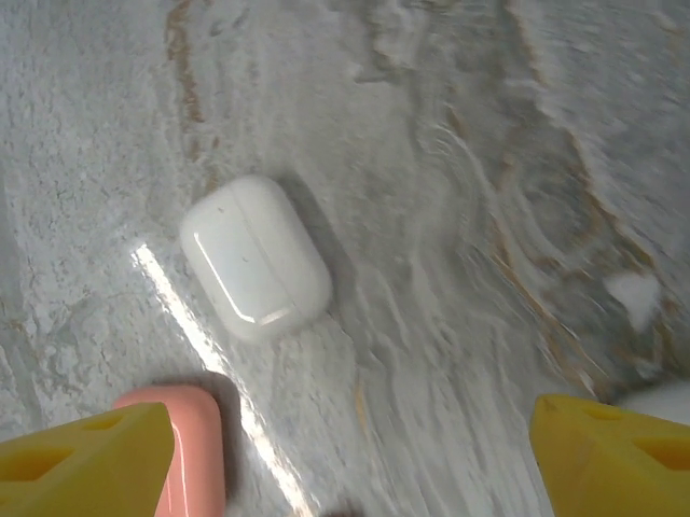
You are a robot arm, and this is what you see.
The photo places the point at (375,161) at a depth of 166 millimeters.
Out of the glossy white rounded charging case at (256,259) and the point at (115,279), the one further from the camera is the point at (115,279).
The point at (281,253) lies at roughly 150 millimeters from the camera.
